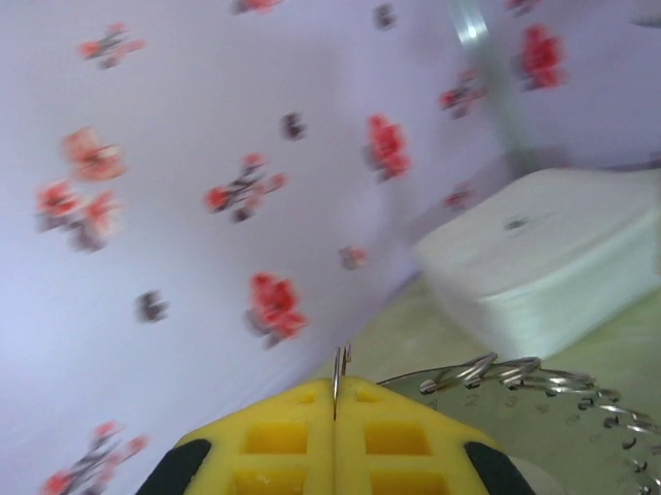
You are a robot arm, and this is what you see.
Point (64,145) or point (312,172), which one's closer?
Point (64,145) is nearer.
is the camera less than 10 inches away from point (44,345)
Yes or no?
No.
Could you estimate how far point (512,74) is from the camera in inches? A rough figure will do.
The camera is 30 inches from point (512,74).
